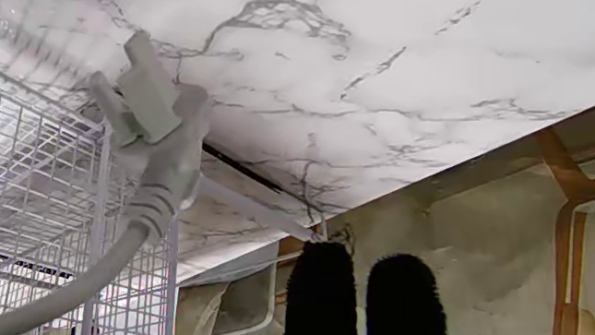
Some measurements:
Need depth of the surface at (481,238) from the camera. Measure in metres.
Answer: 0.623 metres
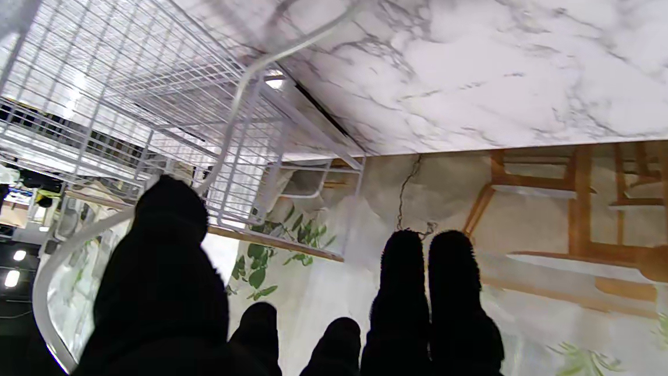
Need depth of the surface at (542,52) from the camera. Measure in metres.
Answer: 0.244 metres
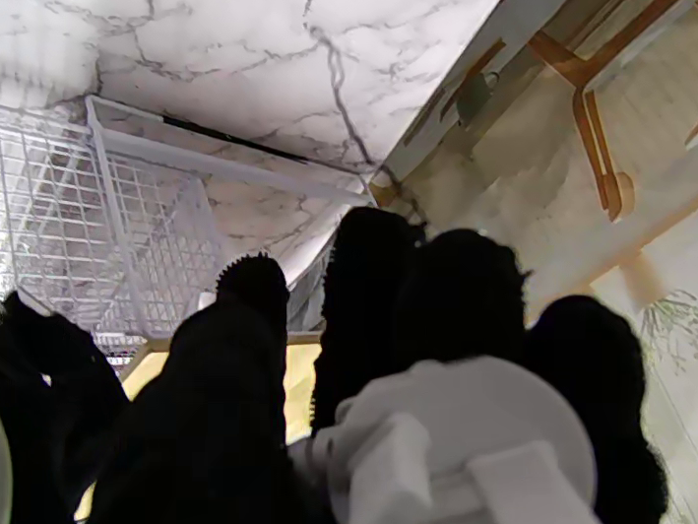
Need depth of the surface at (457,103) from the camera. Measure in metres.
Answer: 0.743 metres
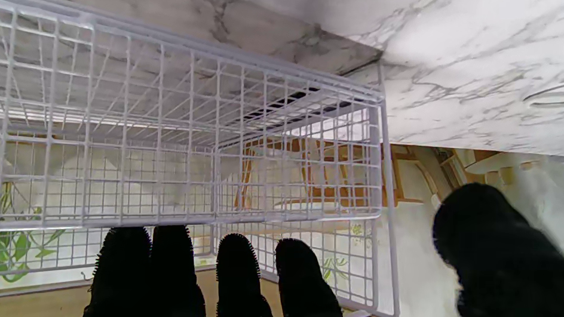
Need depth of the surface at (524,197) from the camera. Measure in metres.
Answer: 1.134 metres
